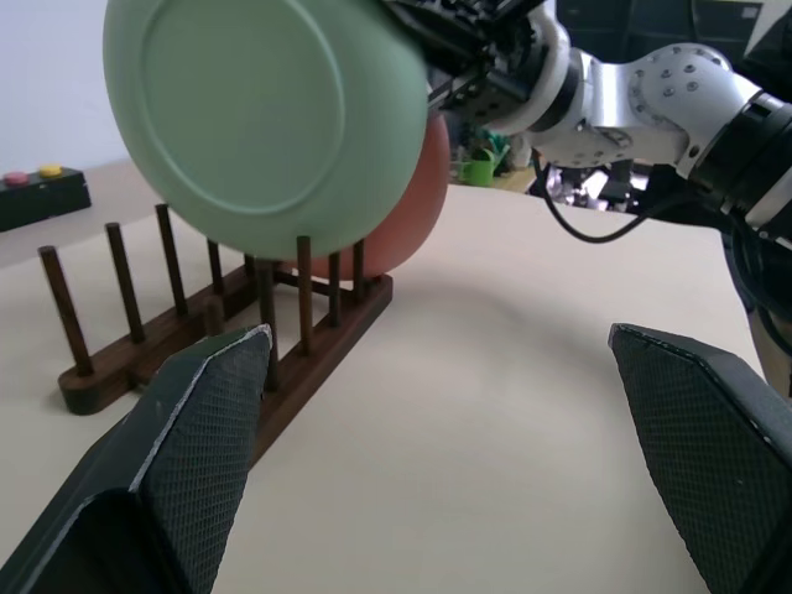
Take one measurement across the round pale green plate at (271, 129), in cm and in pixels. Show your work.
True span ≈ 17.6 cm
Edge pixels: (120, 129), (423, 129)
Span in pixels = 423 − 120 = 303 px
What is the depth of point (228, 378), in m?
0.081
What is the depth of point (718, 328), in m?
0.398
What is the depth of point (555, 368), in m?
0.336
